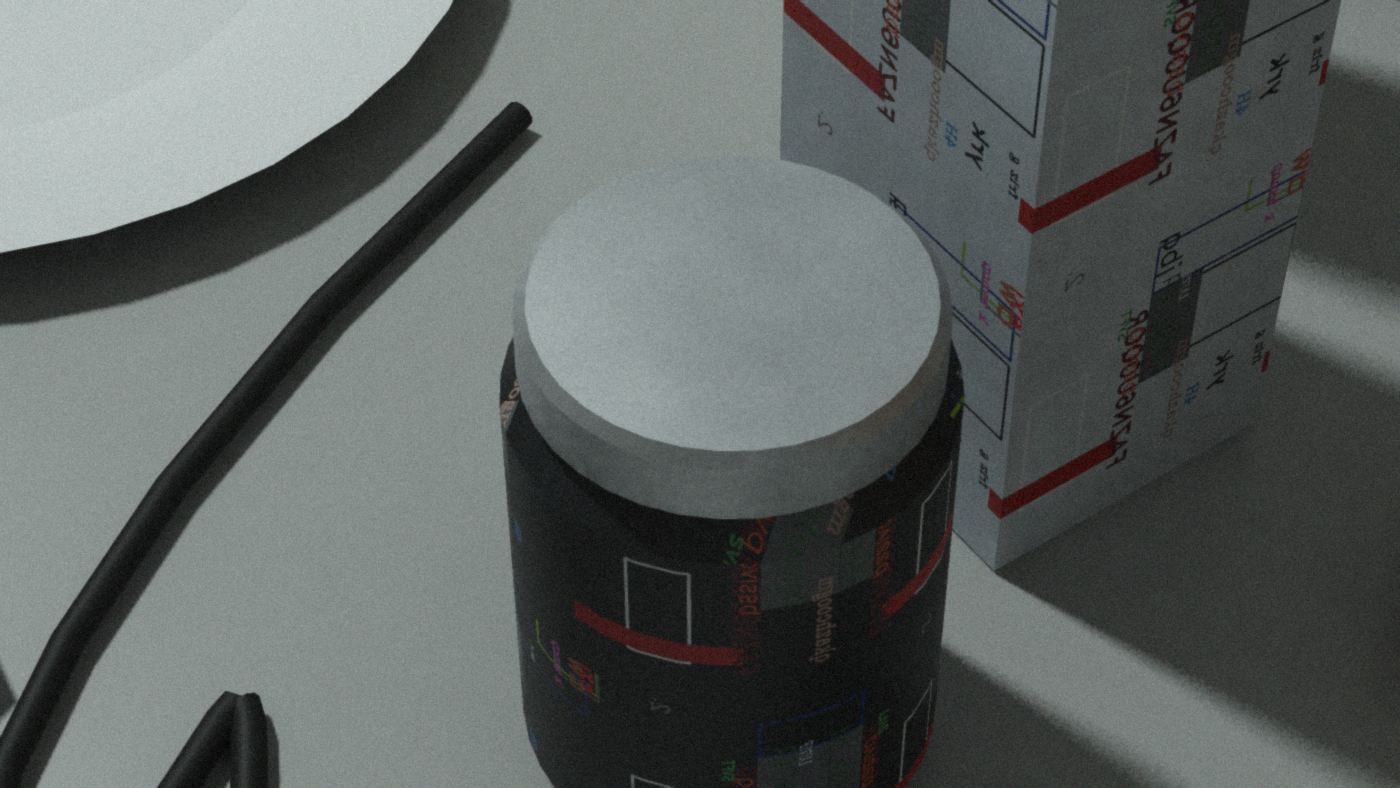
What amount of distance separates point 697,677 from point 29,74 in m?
0.260

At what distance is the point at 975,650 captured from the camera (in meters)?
0.539

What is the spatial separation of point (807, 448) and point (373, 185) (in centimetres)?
21.8

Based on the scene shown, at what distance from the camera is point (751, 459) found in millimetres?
430

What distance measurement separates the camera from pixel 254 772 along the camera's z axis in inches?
20.22

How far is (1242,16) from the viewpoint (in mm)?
484

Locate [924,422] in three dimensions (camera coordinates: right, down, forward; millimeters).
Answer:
(34, 4, 447)

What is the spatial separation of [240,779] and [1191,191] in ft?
0.638

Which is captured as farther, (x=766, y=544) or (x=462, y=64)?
(x=462, y=64)

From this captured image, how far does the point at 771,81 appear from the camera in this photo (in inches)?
25.48

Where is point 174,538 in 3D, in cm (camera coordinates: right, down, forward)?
(-10.0, 2.7, 55.8)

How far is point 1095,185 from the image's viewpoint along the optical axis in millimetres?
489

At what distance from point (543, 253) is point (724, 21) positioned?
0.703ft

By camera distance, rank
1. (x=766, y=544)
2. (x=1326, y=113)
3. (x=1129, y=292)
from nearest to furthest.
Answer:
(x=766, y=544), (x=1129, y=292), (x=1326, y=113)

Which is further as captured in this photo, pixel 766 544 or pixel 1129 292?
pixel 1129 292

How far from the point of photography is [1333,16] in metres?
0.500

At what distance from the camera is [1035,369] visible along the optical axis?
0.515 metres

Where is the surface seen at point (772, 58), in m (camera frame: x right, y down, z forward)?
(0.016, -0.075, 0.653)

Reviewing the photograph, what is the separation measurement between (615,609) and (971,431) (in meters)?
0.103

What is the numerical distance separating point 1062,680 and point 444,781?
114mm

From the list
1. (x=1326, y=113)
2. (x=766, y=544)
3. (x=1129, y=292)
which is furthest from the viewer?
(x=1326, y=113)

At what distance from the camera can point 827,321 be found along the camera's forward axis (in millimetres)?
448
